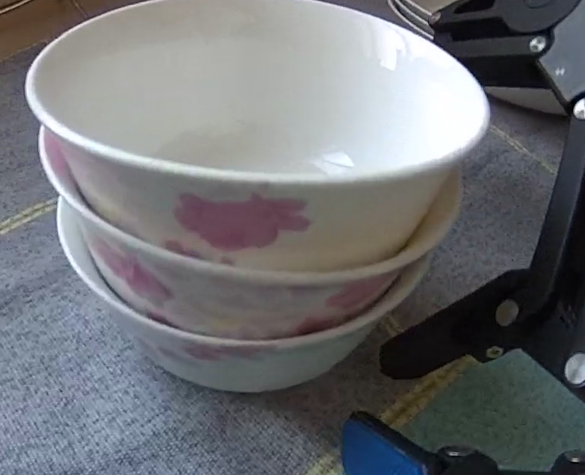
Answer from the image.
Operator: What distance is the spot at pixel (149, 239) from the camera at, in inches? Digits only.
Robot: 4.1
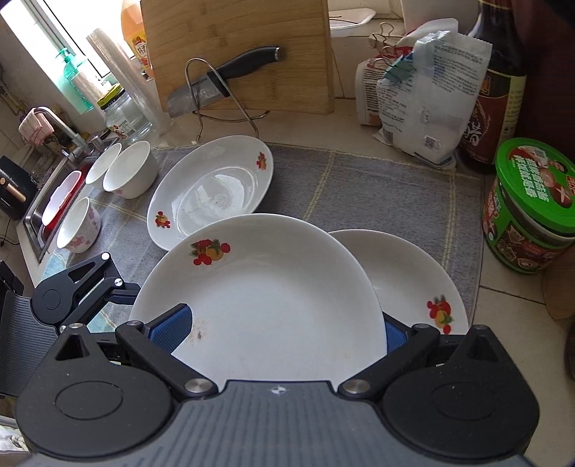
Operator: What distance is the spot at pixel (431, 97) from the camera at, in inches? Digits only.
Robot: 7.6
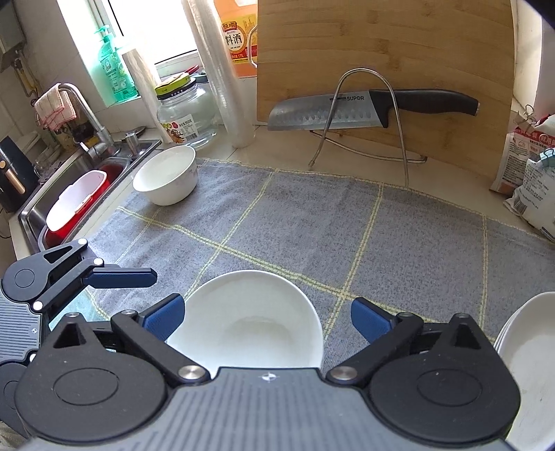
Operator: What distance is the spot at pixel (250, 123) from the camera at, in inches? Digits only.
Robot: 16.8
